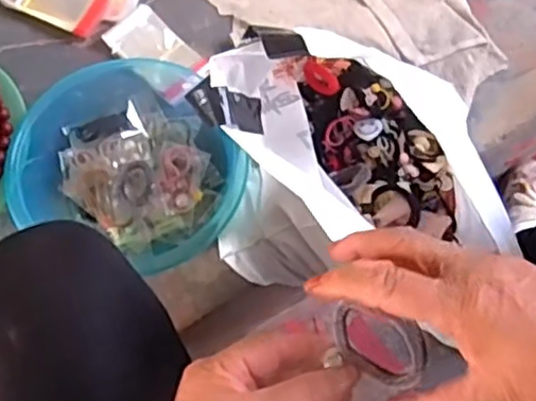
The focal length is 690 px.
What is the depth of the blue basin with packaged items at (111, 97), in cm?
70.4
